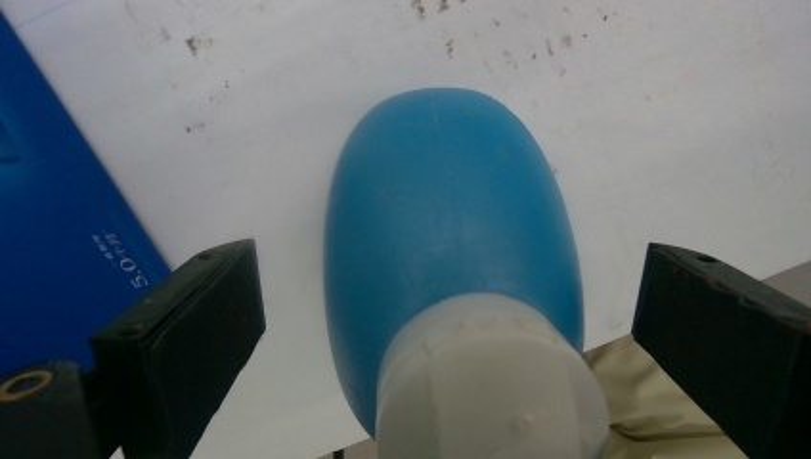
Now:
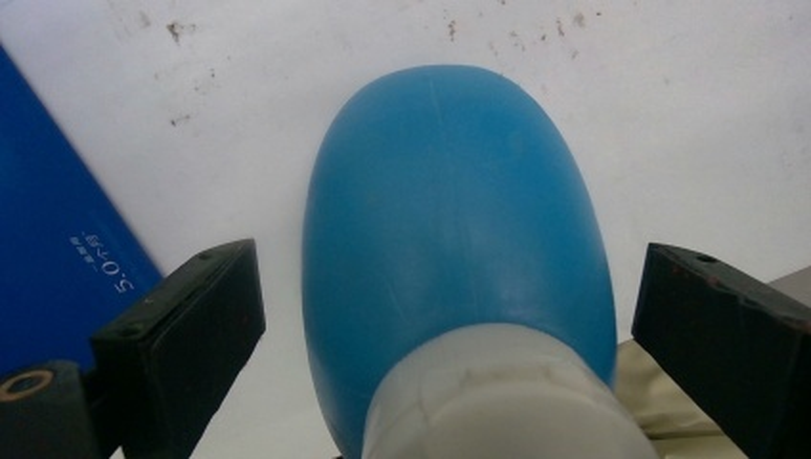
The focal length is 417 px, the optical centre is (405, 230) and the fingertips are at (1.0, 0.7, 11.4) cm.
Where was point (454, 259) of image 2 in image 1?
[451, 242]
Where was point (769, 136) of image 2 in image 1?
[743, 150]
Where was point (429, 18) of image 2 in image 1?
[428, 36]
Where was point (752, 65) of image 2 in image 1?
[726, 85]
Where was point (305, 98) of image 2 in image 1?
[312, 109]
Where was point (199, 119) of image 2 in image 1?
[213, 127]
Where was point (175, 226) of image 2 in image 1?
[186, 226]
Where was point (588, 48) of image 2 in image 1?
[574, 67]
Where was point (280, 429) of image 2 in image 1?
[284, 423]
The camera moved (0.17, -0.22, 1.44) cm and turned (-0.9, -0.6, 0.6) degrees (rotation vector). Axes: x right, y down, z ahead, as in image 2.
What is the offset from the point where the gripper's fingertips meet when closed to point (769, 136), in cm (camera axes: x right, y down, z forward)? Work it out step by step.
Same point in image 1: (743, 150)
Lens distortion: small
With the camera's turn undone = (743, 150) rotated by (0.9, 0.6, -0.6) degrees = (751, 139)
Parallax in x = 751 - 769 = -18 px
Pixels from centre = 751 - 405 = 346 px
Depth = (focal length * move right - pixels from centre * move ahead) / parallax = (417 * 0.17 - 346 * 1.44) / (-18) = (70.89 - 498.24) / (-18) = -427.35 / (-18) = 23.7 cm
Right of the camera ≈ 20.9 cm
Down from the camera ≈ -5.4 cm
Offset = (right, down, depth) - fingertips = (20.9, -5.4, 23.7) - (1.0, 0.7, 11.4) = (19.9, -6.1, 12.3) cm
Between the fingers? no
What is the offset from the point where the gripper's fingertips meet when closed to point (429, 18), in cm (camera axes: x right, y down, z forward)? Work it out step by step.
Same point in image 1: (428, 36)
Lens distortion: small
With the camera's turn undone = (428, 36) rotated by (0.9, 0.6, -0.6) degrees = (430, 28)
Parallax in y = 28 - 18 = 10 px
Pixels from centre = 28 - 230 = -202 px
Depth = (focal length * move down - pixels from centre * move ahead) / parallax = (417 * (-0.22) - (-202) * 1.44) / 10 = (-91.74 - (-290.88)) / 10 = 199.14 / 10 = 19.9 cm
Right of the camera = (x - centre x) * depth / focal length = (429 - 405) * 19.9 / 417 = 1.1 cm
Down from the camera = (y - centre y) * depth / focal length = (18 - 230) * 19.9 / 417 = -10.1 cm
Offset = (right, down, depth) - fingertips = (1.1, -10.1, 19.9) - (1.0, 0.7, 11.4) = (0.1, -10.8, 8.5) cm
Between the fingers? no
